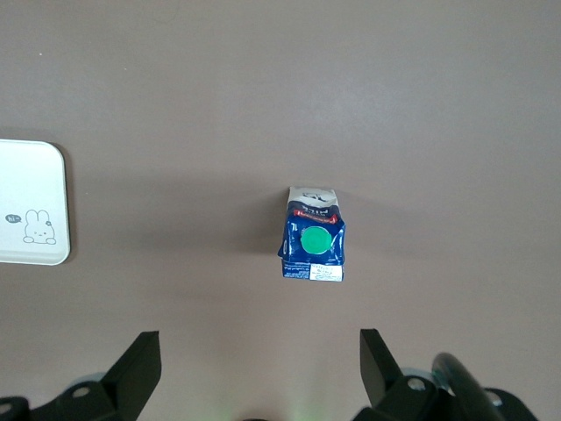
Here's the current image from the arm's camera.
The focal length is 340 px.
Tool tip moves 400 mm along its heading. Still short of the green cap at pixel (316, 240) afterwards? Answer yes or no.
No
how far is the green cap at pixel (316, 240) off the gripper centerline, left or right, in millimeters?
Right: 52 mm
